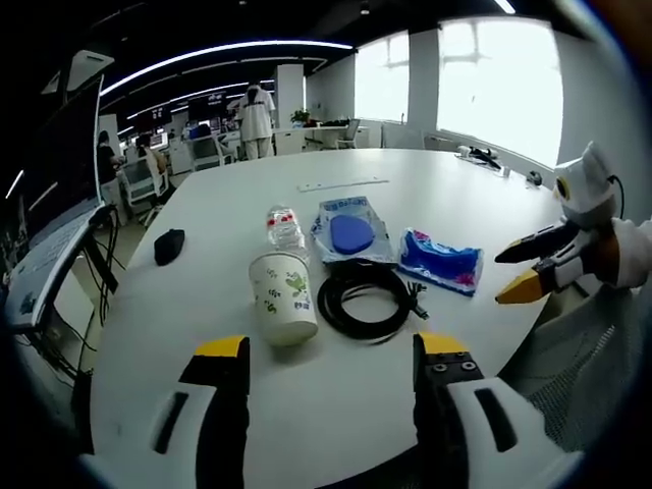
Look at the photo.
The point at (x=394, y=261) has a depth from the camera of 0.299 m.
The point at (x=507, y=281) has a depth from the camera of 0.267 m.
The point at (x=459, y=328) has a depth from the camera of 0.211 m.
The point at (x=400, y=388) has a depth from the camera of 0.161 m.
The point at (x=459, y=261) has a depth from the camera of 0.283 m.
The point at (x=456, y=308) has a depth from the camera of 0.238 m.
